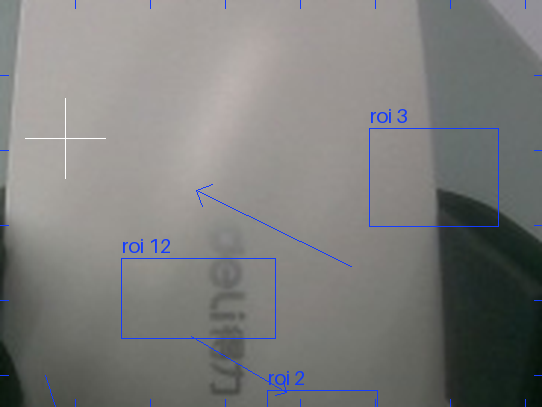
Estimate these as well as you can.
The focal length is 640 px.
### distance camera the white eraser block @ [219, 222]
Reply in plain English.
It's 8.6 centimeters away.

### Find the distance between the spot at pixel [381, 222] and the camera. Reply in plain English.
9.0 centimeters or so.

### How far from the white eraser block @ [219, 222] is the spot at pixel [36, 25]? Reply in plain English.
I get 3.9 centimeters.

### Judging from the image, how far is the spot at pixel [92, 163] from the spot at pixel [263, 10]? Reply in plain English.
About 3.4 centimeters, straight-line.

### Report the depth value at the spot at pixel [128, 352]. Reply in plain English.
Close to 8.2 centimeters.

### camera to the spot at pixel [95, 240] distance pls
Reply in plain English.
Looks like 8.3 centimeters.

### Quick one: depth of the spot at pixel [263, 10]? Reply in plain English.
Estimated at 9.4 centimeters.

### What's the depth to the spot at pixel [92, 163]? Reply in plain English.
The depth is 8.5 centimeters.

